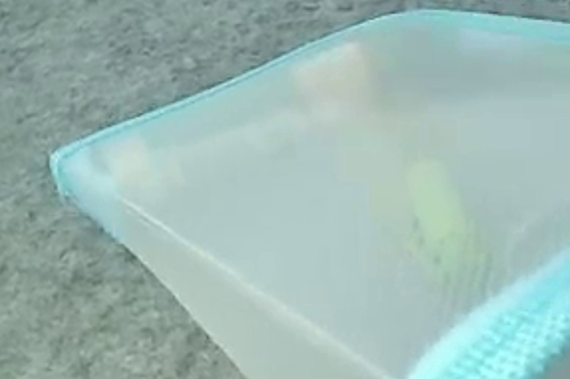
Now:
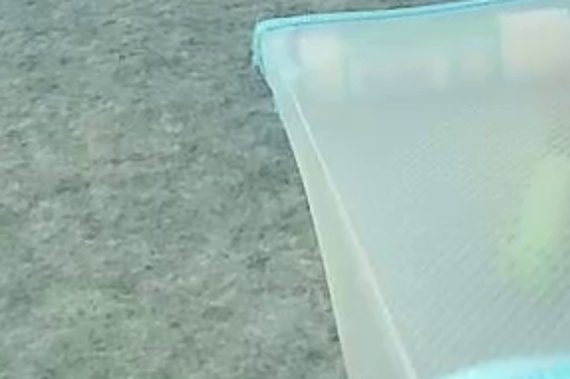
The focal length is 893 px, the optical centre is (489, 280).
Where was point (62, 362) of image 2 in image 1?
out of view
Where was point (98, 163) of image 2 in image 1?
out of view
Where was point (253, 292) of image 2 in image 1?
out of view
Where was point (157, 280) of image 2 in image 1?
out of view
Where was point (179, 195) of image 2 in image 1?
out of view
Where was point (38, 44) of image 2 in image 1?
out of view
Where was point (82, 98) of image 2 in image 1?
out of view
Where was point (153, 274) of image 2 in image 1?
out of view
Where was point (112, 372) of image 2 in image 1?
out of view
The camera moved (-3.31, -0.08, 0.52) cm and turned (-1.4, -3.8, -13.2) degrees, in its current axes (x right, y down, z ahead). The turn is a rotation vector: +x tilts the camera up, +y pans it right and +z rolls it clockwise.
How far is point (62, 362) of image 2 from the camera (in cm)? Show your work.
Match in image 1: out of view, so can't triangulate
Estimated depth ≈ 23.0 cm
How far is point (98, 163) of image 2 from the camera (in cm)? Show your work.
Match in image 1: out of view, so can't triangulate
Estimated depth ≈ 27.5 cm
